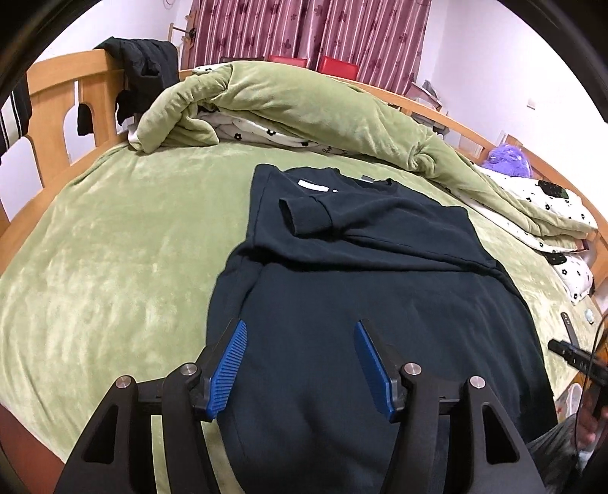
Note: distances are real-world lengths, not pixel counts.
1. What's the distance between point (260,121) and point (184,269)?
501 millimetres
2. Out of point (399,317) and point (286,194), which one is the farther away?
point (286,194)
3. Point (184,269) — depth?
265 millimetres
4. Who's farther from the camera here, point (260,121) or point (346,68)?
point (346,68)
